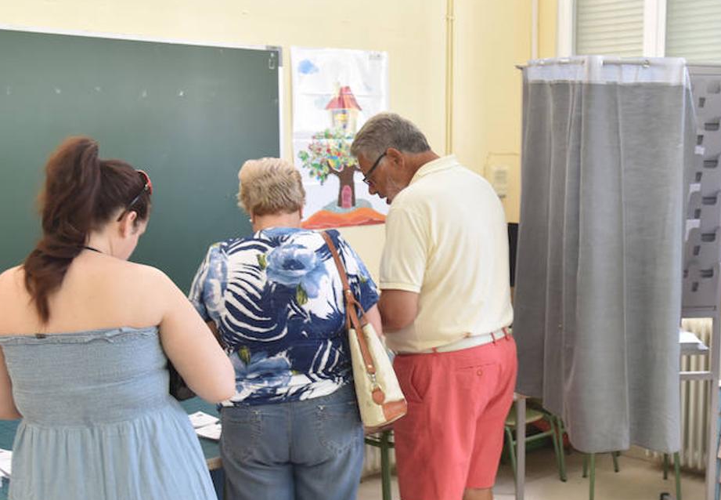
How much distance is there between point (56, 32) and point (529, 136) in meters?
1.57

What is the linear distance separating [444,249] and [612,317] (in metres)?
0.72

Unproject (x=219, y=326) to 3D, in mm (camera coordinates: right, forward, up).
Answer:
(-323, 2165, -175)

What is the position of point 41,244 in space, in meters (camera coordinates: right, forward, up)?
(-0.58, 1.73, 0.01)

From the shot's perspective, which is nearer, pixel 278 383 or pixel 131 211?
pixel 131 211

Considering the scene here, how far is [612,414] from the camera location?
292cm

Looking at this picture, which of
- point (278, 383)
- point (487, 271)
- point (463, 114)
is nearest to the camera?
point (278, 383)

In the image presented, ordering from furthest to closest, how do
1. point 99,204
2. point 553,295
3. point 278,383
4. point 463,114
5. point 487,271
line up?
point 463,114
point 553,295
point 487,271
point 278,383
point 99,204

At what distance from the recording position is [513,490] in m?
4.05

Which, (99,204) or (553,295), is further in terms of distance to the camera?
(553,295)

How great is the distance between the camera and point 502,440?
2739 millimetres

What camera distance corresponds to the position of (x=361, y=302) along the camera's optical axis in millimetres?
2255

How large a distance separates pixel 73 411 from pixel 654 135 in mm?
1934

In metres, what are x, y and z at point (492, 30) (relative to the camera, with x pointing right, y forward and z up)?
(0.61, 4.43, 1.02)

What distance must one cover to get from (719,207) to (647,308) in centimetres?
53

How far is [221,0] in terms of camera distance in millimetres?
3485

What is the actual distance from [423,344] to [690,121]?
1.21 m

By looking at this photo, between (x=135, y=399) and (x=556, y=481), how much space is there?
2830 millimetres

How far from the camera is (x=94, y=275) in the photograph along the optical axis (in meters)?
1.72

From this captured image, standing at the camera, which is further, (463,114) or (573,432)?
(463,114)

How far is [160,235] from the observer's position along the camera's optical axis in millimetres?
3366

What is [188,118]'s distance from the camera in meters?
3.39

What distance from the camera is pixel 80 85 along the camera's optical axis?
313cm
